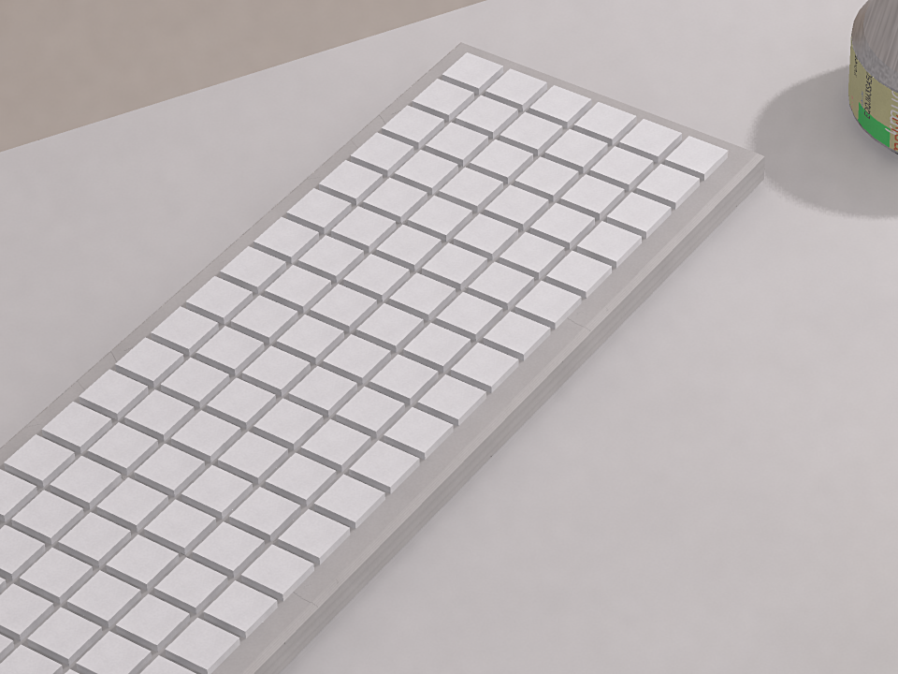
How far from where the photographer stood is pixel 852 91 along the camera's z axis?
126.9 cm

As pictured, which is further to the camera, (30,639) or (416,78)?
(416,78)

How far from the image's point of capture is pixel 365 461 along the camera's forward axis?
1121 mm

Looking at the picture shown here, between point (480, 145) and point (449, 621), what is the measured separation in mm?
221

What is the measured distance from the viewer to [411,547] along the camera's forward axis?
1115mm

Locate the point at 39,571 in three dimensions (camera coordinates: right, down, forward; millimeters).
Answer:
(-126, 72, 1088)

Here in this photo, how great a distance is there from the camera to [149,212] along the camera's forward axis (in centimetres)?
125.0

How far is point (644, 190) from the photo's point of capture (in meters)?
1.223

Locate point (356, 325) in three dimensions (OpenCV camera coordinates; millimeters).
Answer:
(-31, -4, 1177)

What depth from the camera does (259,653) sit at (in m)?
1.062

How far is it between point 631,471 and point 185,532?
0.148 m

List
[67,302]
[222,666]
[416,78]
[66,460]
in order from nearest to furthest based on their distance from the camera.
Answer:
[222,666]
[66,460]
[67,302]
[416,78]

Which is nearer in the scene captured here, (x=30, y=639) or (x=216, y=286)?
(x=30, y=639)

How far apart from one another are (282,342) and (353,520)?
0.296 feet

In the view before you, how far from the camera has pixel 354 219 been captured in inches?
47.86

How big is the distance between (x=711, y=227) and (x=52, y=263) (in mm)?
230

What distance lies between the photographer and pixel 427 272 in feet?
3.917

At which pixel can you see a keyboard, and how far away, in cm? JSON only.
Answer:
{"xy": [342, 372], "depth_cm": 115.6}
